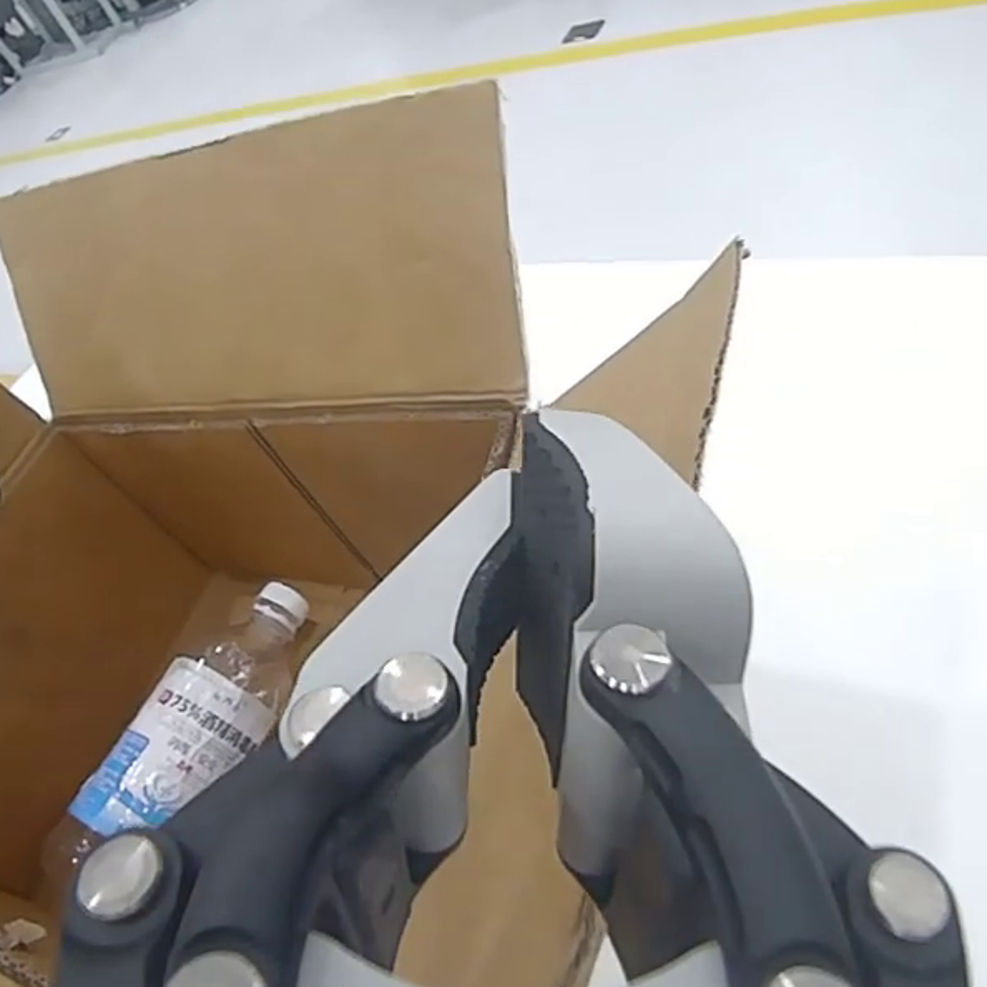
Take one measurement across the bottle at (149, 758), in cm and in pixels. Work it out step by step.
Real size ≈ 17.6 cm
Endpoints: (43, 847), (293, 639)
Size in pixels = √((293 - 43)² + (847 - 639)²) = 325 px
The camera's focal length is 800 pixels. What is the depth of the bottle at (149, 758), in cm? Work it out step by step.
Distance = focal length × real size / size in pixels = 800 × 17.6 / 325 = 43.3 cm
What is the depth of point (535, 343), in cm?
59.5
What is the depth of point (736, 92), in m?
1.917
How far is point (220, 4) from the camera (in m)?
4.040
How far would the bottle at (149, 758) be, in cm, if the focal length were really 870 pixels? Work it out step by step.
Distance = focal length × real size / size in pixels = 870 × 17.6 / 325 = 47.1 cm
